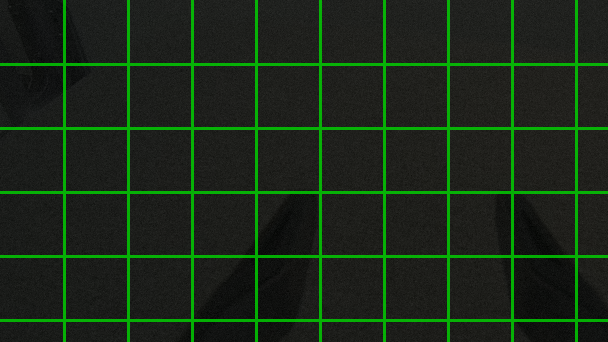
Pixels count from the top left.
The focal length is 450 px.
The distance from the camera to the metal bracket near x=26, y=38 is thirty-three inches.
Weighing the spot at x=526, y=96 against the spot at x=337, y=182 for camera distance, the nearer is the spot at x=337, y=182.
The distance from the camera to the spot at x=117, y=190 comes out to ten inches.
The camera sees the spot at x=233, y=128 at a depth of eleven inches.
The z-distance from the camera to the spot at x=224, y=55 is fifteen inches.
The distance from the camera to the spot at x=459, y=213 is nine inches.
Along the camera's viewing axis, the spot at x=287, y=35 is seventeen inches out.
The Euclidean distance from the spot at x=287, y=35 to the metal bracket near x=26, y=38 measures twenty-five inches.
